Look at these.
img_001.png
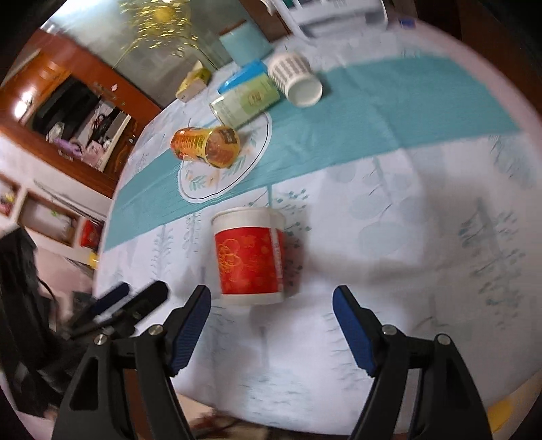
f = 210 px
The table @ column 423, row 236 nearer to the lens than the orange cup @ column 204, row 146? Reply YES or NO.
YES
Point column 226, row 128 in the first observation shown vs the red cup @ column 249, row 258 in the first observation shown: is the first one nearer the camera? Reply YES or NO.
NO
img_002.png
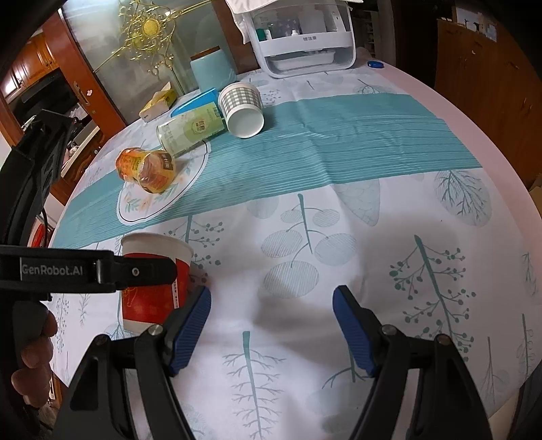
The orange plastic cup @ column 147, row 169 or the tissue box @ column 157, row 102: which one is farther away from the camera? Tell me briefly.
The tissue box is farther.
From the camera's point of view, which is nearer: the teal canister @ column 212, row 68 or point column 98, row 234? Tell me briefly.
point column 98, row 234
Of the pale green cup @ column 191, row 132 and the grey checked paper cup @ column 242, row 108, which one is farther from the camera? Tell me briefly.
The pale green cup is more distant.
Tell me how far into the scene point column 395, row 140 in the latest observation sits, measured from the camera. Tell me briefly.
Approximately 22.2 centimetres.
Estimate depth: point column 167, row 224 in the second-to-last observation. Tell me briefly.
Point column 167, row 224 in the second-to-last observation sits about 32.5 centimetres away.
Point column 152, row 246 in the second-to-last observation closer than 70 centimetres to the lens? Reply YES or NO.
YES
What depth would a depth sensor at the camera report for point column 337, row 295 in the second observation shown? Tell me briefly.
About 11.0 centimetres from the camera.
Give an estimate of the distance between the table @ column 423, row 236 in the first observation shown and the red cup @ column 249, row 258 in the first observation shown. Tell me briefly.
About 15.0 centimetres apart.
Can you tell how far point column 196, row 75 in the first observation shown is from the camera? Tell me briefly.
Roughly 48.8 centimetres.
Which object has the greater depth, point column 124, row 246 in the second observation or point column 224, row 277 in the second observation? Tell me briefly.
My answer is point column 224, row 277 in the second observation.
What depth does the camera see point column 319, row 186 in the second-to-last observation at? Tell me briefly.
21.3 centimetres or so.
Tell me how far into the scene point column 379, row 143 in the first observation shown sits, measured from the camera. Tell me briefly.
Close to 19.4 centimetres.
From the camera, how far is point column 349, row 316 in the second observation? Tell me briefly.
Depth: 9.1 centimetres.
